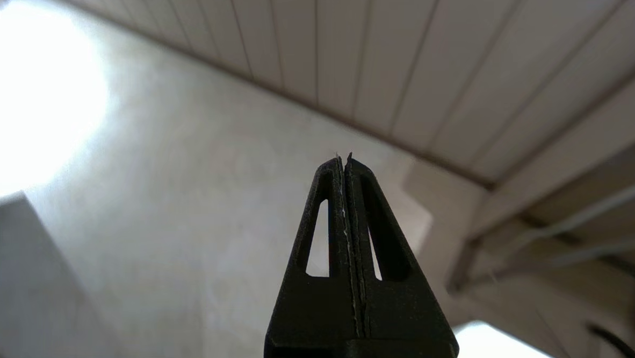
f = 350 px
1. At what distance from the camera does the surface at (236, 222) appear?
The depth is 92.4 centimeters.
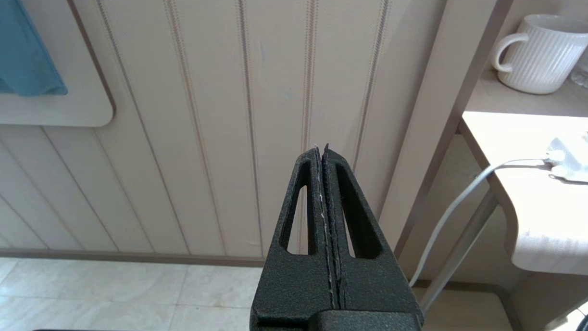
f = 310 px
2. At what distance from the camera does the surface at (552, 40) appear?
The depth is 42.6 centimeters.
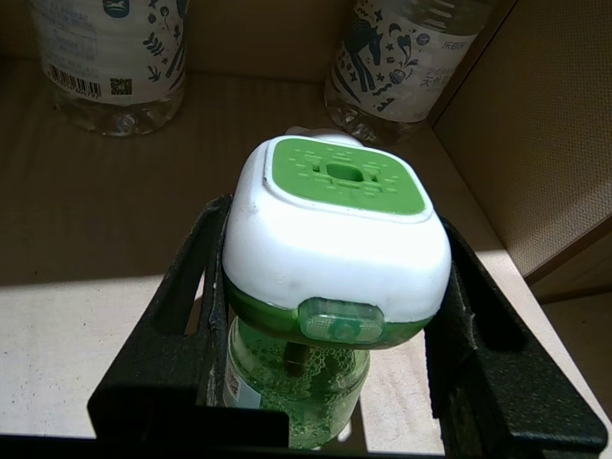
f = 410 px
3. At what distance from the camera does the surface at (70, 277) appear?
The depth is 16.4 centimeters.
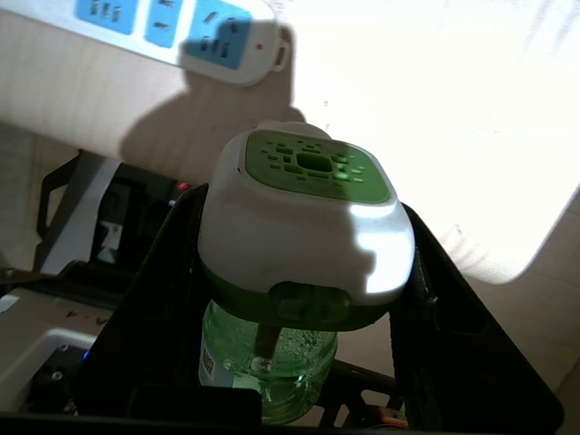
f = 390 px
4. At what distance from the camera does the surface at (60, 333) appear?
The depth is 34.4 centimeters.
